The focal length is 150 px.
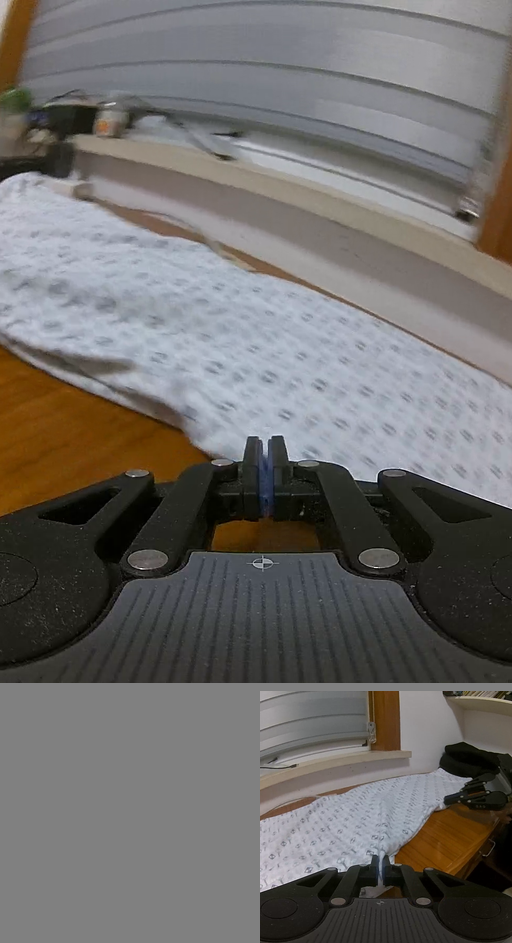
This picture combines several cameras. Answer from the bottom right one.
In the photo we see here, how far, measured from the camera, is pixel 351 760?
433 millimetres

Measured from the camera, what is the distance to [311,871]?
0.547ft

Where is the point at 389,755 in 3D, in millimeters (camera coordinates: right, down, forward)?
(13, -226, 505)

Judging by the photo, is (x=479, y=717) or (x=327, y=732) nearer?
(x=327, y=732)

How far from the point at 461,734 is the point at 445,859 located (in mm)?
916

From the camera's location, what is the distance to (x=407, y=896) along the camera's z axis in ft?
0.21

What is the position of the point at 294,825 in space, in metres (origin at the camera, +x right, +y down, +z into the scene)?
(-0.197, 0.016, 0.269)

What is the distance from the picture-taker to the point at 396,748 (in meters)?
0.54

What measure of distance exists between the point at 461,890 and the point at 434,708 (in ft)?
2.63

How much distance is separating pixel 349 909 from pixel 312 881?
0.04 metres

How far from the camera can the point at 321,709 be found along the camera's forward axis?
0.38m

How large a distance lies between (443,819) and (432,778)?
315 millimetres

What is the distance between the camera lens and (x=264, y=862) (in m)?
0.17

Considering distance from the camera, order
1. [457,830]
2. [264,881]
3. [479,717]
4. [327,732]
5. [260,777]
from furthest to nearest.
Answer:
[479,717]
[327,732]
[260,777]
[457,830]
[264,881]

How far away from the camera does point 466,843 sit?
0.775ft

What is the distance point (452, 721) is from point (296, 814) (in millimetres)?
916

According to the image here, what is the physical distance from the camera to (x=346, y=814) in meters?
0.31

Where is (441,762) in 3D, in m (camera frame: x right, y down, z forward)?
(0.302, -0.297, 0.717)

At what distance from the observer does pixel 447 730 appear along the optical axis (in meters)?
0.67

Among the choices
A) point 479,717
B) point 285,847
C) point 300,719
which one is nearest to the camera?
point 285,847

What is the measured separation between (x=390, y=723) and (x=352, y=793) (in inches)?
12.47

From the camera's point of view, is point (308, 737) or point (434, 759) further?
point (434, 759)

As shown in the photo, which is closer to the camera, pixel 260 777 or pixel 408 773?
pixel 260 777
